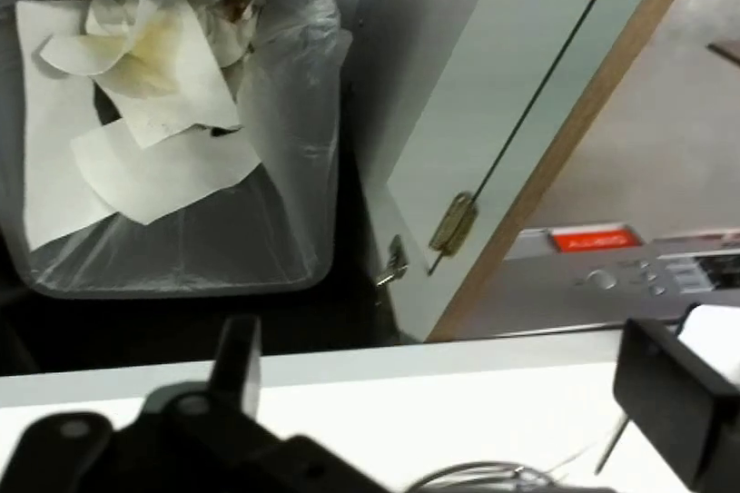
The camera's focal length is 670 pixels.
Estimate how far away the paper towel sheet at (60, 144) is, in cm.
77.7
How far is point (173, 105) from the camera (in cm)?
89.0
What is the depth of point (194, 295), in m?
0.838
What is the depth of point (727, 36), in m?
1.224
